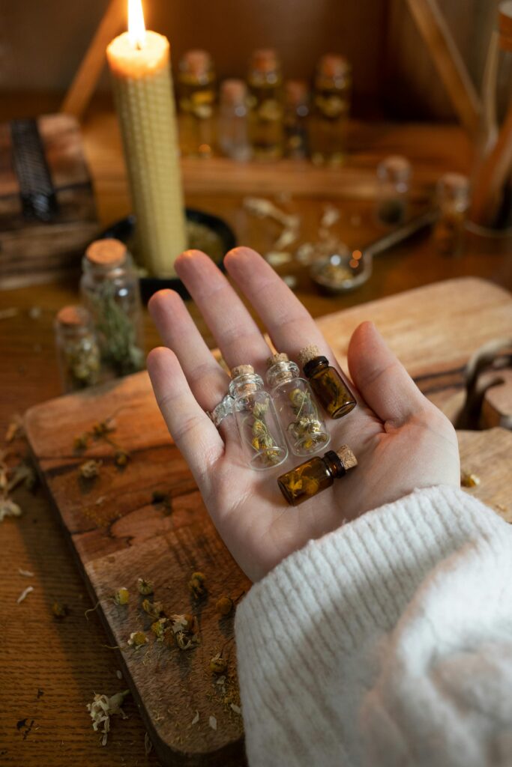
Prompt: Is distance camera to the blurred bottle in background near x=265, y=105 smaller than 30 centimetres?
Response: No.

